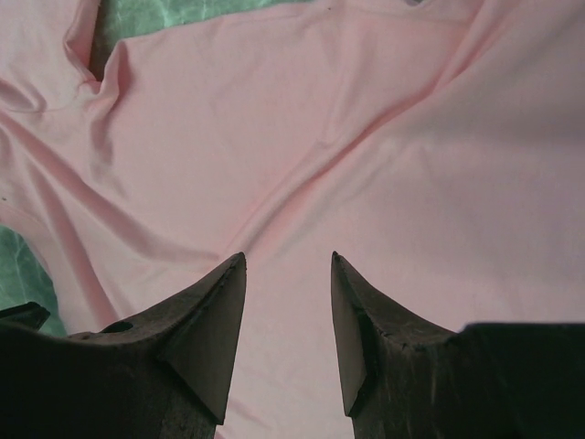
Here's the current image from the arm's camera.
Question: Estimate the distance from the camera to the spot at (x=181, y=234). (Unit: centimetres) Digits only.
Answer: 29.9

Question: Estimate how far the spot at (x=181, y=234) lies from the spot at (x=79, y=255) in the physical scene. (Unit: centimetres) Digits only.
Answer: 13.1

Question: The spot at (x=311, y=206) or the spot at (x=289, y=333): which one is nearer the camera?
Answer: spot at (x=311, y=206)

